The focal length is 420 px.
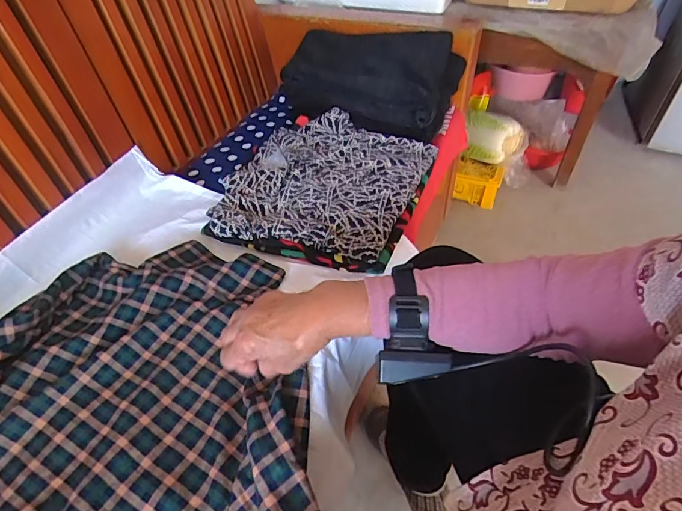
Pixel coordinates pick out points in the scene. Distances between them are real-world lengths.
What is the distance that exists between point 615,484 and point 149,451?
41.7cm

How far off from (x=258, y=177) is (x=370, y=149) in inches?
8.38

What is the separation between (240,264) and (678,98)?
1.453 m

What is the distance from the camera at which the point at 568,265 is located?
1.132 feet

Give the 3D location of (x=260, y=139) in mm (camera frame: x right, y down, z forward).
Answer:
(-180, -259, 933)

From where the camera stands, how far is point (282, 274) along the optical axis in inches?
24.10

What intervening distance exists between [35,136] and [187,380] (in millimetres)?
440

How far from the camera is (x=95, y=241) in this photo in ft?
2.330

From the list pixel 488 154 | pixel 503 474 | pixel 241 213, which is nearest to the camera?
pixel 503 474

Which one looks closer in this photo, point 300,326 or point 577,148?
point 300,326

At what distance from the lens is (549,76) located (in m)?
1.793

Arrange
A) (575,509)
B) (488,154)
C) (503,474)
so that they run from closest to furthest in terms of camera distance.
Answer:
(575,509) → (503,474) → (488,154)

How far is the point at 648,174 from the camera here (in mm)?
1400

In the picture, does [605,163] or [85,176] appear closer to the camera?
[85,176]

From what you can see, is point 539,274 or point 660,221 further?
point 660,221

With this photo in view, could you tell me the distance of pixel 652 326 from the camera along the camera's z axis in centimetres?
26.9

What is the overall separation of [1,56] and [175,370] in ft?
1.599

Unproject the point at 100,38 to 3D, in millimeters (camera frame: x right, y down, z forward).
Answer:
(-396, -358, 690)

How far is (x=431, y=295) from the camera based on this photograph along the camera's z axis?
14.86 inches

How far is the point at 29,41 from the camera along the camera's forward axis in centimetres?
59.5

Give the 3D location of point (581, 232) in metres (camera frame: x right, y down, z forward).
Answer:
(0.805, -0.077, 1.403)

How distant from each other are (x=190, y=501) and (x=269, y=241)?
36.0cm

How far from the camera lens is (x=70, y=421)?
1.508ft
